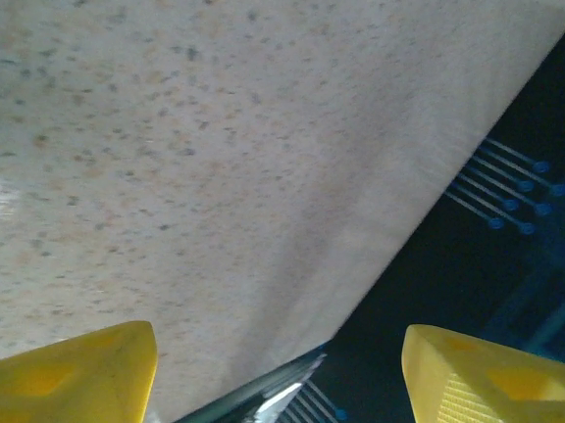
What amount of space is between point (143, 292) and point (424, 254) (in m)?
0.57

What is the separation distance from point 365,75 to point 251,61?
9.3cm

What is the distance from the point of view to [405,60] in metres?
0.24

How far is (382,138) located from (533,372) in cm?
23.3

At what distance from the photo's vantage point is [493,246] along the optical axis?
0.62 m

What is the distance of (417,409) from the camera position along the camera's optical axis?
3.40 inches

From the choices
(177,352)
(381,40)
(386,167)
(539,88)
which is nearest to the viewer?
(381,40)

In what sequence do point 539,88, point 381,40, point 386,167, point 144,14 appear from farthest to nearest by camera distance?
point 539,88 → point 386,167 → point 381,40 → point 144,14

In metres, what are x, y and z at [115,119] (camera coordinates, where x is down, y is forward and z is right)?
(-0.028, 0.115, -0.051)

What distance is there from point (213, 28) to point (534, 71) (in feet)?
2.08

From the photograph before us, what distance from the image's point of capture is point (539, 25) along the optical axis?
0.44 meters

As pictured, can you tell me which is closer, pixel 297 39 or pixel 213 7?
pixel 213 7

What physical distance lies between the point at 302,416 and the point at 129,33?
0.76 m

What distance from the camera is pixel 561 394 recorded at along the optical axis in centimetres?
6.4

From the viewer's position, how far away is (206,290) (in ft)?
0.74

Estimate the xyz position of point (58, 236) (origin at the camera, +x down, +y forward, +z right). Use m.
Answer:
(0.008, 0.125, -0.075)

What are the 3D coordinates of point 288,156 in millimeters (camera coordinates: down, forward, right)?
(-29, 203, 3)

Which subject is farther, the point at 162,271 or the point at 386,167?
the point at 386,167

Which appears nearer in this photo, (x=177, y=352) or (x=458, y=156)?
(x=177, y=352)

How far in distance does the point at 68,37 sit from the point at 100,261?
0.280ft

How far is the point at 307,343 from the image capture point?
54.3cm

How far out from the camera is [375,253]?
0.51 meters

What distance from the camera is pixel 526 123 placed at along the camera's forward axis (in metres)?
0.62
